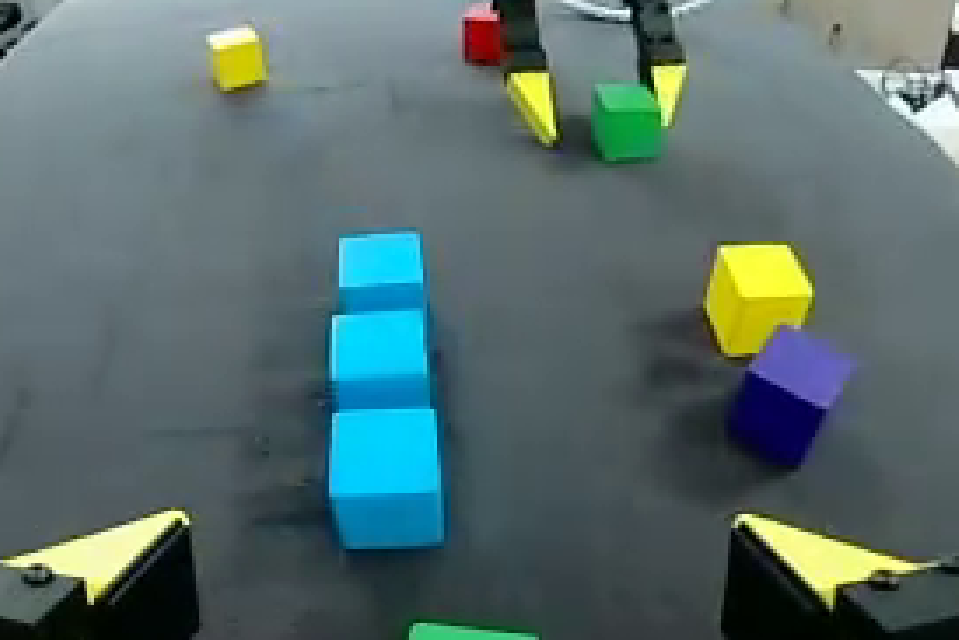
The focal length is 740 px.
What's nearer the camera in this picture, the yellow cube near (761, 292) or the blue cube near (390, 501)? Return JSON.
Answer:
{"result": "blue cube"}
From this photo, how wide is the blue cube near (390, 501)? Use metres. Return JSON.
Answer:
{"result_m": 0.030}
